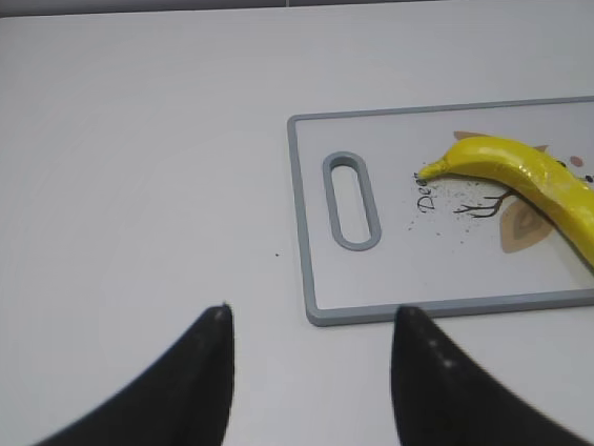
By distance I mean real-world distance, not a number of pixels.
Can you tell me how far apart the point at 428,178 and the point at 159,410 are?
0.411 m

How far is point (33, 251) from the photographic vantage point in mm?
428

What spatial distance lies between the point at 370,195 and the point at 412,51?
0.773 feet

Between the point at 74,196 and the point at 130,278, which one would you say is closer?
the point at 130,278

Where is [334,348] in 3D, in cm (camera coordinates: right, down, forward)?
(2.7, 8.9, 36.7)

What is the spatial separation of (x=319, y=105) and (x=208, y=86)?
0.409 ft

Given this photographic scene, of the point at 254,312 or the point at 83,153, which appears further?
the point at 83,153

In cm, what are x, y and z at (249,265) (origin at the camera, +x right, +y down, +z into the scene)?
(-3.8, 3.4, 41.3)

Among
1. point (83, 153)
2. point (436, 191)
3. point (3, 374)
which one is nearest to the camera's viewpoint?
point (3, 374)

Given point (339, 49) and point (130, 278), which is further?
point (339, 49)

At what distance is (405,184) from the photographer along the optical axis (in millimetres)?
455

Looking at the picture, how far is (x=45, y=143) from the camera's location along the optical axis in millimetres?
512

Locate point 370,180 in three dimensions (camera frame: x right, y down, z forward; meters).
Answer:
(0.066, -0.038, 0.460)

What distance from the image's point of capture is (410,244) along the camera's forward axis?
0.414 metres

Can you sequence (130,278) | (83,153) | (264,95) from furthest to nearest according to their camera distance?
1. (264,95)
2. (83,153)
3. (130,278)

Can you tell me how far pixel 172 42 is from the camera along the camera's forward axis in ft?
2.028

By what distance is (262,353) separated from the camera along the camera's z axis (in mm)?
366

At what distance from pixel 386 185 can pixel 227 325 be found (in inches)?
14.30

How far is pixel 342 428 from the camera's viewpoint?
0.333m

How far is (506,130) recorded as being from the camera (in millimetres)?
495

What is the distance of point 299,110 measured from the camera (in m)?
0.531

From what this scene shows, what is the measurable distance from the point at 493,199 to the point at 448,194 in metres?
0.038

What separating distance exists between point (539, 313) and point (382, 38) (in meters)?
0.374
